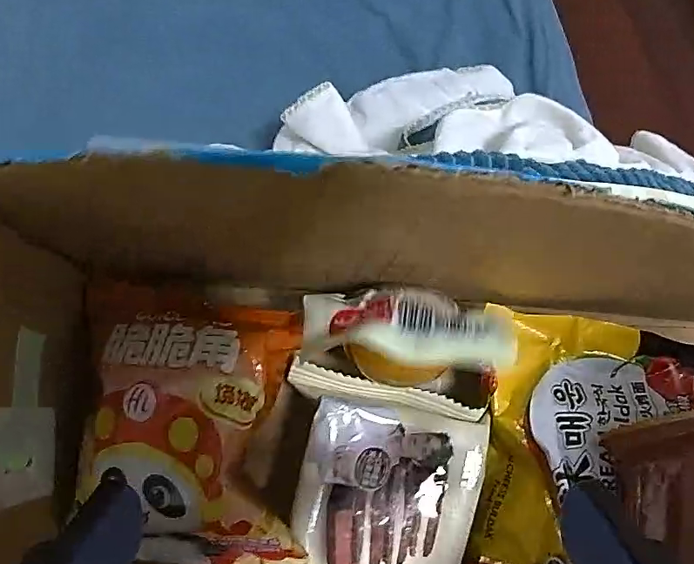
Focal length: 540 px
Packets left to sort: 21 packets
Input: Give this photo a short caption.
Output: Packaged snacks in a box
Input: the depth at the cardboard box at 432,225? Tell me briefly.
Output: The camera is 12.0 cm from the cardboard box at 432,225.
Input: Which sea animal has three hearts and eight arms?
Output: An octopus has three hearts and eight arms.
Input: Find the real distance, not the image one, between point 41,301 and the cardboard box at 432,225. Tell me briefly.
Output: roughly 11.4 cm
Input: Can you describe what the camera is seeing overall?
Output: The camera looks down into a cardboard box holding several packaged foods, including an orange bag with a cartoon face and a yellow packet. Behind the box are some white fabric and a blue surface. Dark gripper tips show at the lower left and lower right.
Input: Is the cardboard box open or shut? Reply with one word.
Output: Open
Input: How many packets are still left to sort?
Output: 21 packets
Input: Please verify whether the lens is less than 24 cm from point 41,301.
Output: Yes.
